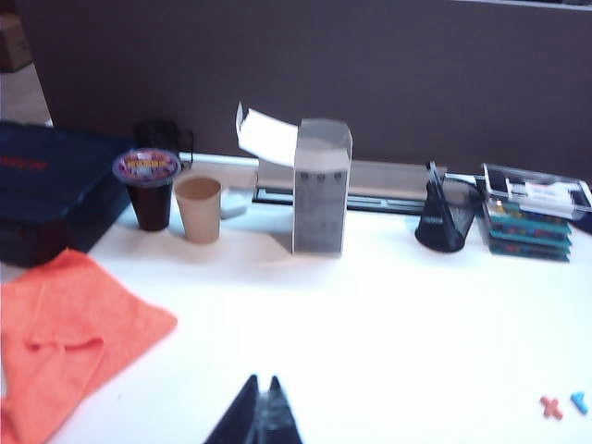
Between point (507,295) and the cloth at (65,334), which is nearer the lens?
cloth at (65,334)
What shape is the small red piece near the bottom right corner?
An X or cross shape
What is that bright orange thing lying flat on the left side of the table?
A piece of cloth
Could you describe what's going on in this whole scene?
A white tabletop stands against a dark panel, with a row of items along the back including a black case, cups, a tall grey box with its flap open, a black holder with a pen and a stack of colourful packs. A bright fabric lies on the left, and two tiny coloured pieces sit at the lower right. The middle of the table is mostly empty, with a dark gripper tip poking in at the bottom.
